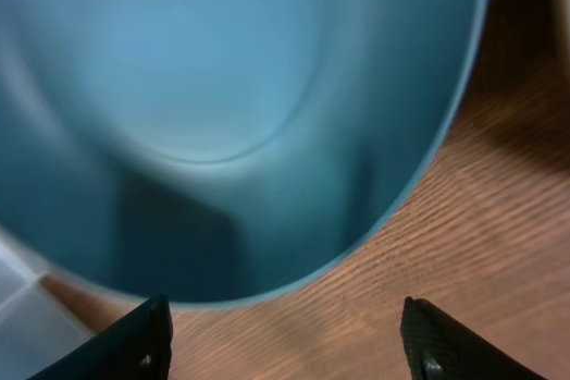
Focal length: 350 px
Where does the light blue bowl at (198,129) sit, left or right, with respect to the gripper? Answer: Left.
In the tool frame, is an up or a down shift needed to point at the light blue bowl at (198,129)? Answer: Up.
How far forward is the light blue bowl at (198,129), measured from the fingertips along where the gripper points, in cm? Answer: Around 8 cm.
